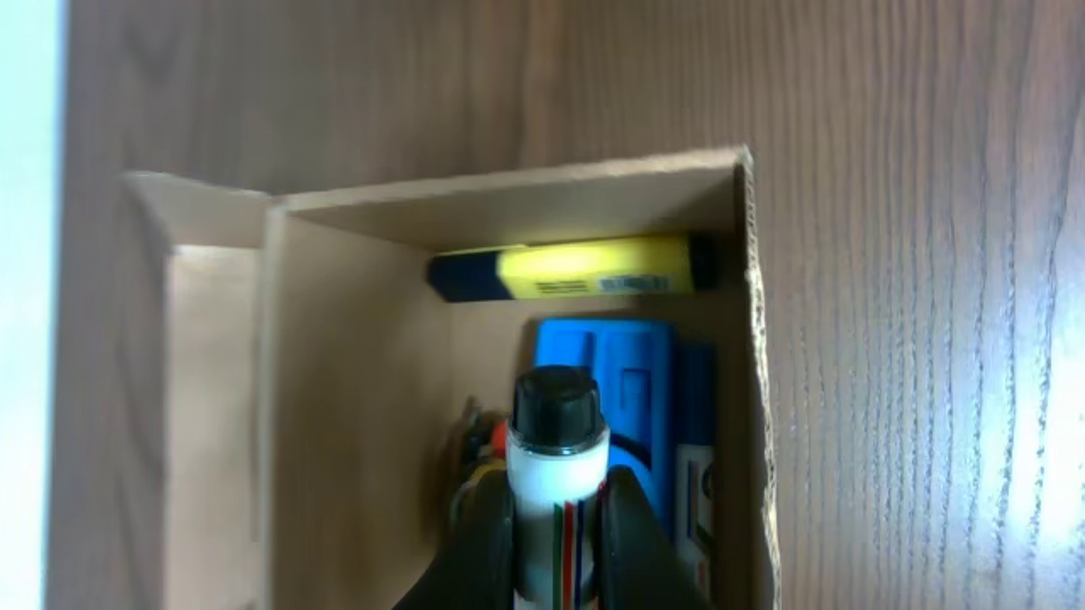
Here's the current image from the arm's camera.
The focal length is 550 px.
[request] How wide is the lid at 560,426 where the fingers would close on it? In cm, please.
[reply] My estimate is 1.2 cm.
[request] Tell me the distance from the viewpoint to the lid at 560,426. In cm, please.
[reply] Roughly 7.7 cm from the viewpoint.
